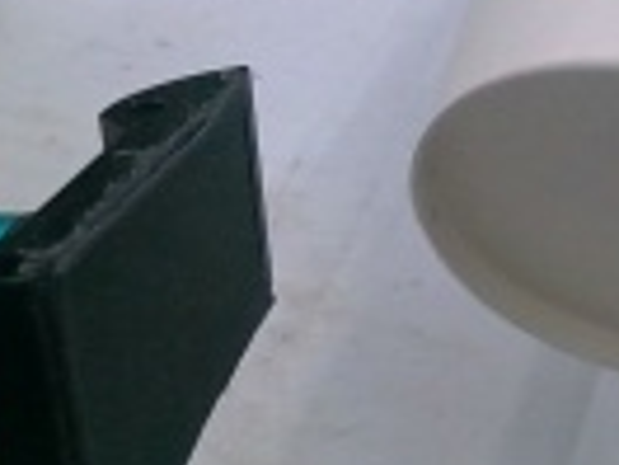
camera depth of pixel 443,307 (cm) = 25.8
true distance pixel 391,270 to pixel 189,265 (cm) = 17.6
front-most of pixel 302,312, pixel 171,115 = pixel 171,115
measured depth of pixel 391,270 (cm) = 26.7
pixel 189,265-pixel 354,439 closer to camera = pixel 189,265
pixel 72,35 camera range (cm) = 33.9
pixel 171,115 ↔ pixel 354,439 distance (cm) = 14.9
